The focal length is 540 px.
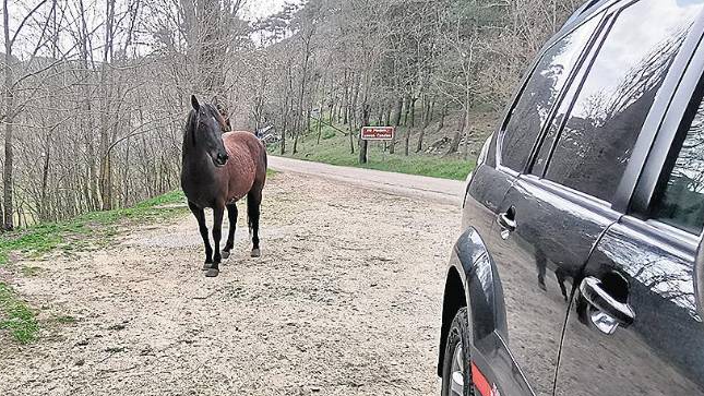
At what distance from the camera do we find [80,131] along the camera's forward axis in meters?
12.6

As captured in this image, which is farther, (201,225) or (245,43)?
(245,43)

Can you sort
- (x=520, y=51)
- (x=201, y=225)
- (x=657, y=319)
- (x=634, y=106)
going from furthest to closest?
(x=520, y=51) → (x=201, y=225) → (x=634, y=106) → (x=657, y=319)

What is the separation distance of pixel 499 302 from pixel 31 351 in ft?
10.8

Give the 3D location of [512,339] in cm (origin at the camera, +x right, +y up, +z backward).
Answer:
(44, -39, -149)

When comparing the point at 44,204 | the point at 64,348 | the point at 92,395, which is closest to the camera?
the point at 92,395

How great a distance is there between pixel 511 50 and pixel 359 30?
366 inches

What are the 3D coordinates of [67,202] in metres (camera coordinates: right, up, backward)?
(-7.07, -0.11, -13.46)

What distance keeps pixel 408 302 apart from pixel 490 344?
3.08 meters

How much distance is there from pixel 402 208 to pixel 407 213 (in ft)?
1.69

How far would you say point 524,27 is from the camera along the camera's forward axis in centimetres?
1633

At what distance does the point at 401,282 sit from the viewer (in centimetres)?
535

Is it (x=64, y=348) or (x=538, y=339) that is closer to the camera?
(x=538, y=339)

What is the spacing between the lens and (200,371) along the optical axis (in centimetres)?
333

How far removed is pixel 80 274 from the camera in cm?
540

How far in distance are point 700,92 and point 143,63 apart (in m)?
12.4

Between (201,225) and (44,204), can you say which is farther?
(44,204)

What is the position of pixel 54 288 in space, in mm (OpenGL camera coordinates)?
(-2688, -817, -4889)

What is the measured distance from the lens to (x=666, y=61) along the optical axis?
1.16 metres

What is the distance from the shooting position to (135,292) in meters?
4.89

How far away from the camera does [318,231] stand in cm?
779

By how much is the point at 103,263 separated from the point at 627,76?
5.72m

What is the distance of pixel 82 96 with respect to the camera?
11.2 metres
